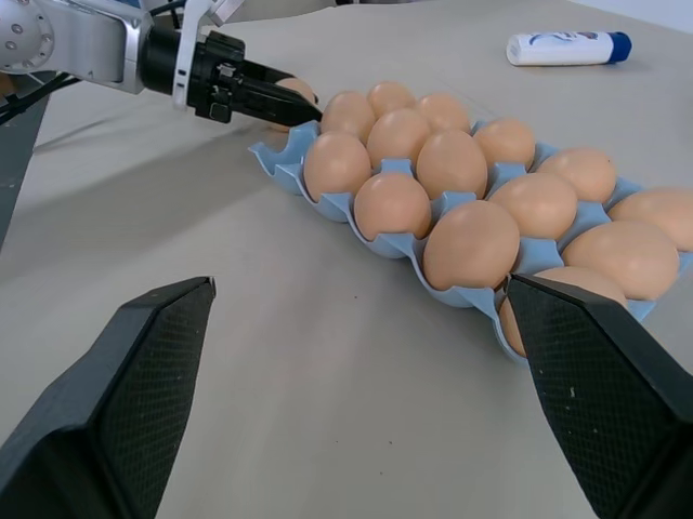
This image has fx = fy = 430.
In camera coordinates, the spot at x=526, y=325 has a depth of 3.8 inches.
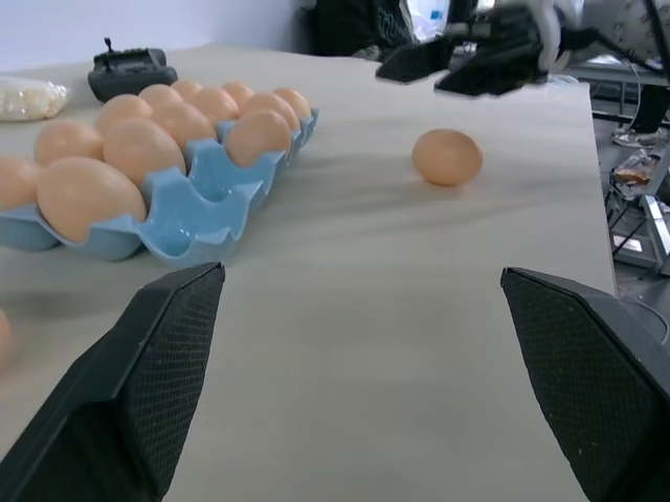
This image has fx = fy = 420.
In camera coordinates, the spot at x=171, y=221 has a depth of 7.5 inches.
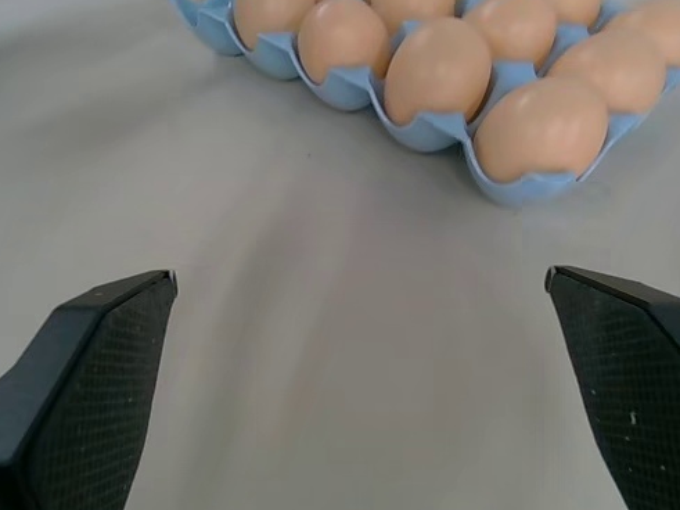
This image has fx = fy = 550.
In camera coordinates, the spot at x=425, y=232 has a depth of 8.2 inches.
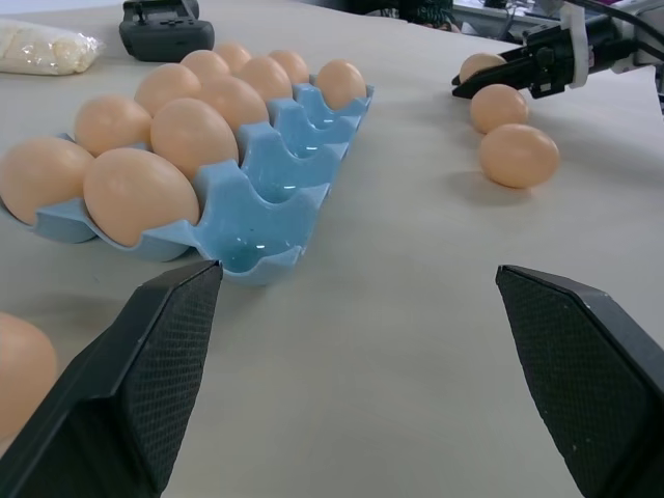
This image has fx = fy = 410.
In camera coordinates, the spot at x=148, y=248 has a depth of 6.4 inches.
